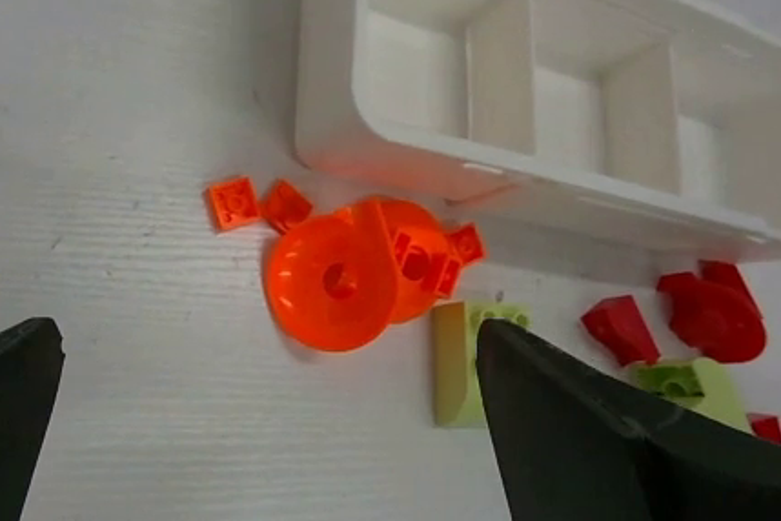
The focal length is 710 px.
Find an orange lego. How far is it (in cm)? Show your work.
Pixel: (233, 197)
Edges: (226, 180), (240, 225)
Apparent size = sqrt((240 - 226)^2 + (225 - 180)^2) = 47 px
Physical size ≈ 1.7 cm
Depth = focal length * physical size / apparent size = 710 * 1.7 / 47 = 25.7 cm
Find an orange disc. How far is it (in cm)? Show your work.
Pixel: (330, 275)
Edges: (313, 219), (352, 348)
Apparent size = sqrt((352 - 313)^2 + (348 - 219)^2) = 135 px
Physical size ≈ 4.6 cm
Depth = focal length * physical size / apparent size = 710 * 4.6 / 135 = 24.2 cm
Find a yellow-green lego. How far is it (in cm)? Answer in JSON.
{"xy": [456, 321], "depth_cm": 27.3}
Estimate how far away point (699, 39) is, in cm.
31.9
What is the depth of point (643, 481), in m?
0.079
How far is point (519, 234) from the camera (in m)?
0.314
